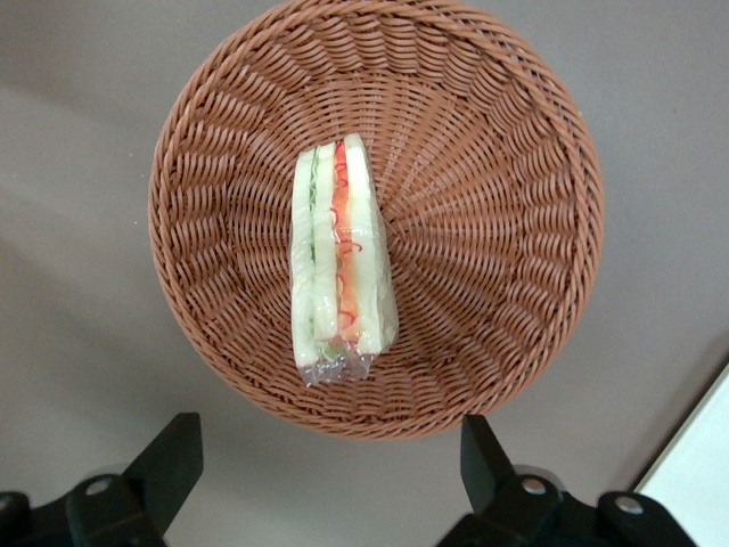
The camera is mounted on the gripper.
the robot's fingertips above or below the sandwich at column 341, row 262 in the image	below
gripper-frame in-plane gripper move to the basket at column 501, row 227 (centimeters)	right: 11, then up: 6
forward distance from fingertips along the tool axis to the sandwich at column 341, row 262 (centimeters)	9
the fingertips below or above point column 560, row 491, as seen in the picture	above
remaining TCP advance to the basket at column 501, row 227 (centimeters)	16
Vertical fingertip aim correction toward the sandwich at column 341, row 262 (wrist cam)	up
